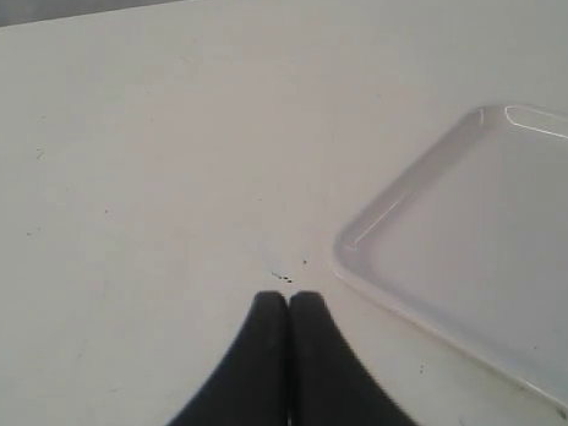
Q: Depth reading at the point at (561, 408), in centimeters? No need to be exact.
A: 26 cm
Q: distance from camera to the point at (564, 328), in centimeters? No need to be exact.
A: 28 cm
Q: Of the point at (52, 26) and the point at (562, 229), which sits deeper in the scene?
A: the point at (52, 26)
